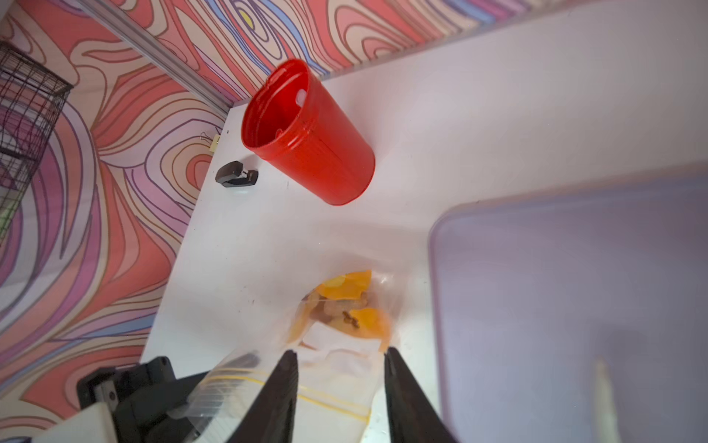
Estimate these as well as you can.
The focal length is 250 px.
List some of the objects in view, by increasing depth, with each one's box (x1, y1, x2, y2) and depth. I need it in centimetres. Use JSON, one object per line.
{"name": "gray tray", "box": [429, 176, 708, 443], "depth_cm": 23.2}
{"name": "red plastic cup", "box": [242, 59, 375, 205], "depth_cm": 32.8}
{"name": "black stapler", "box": [215, 161, 258, 187], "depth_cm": 47.8}

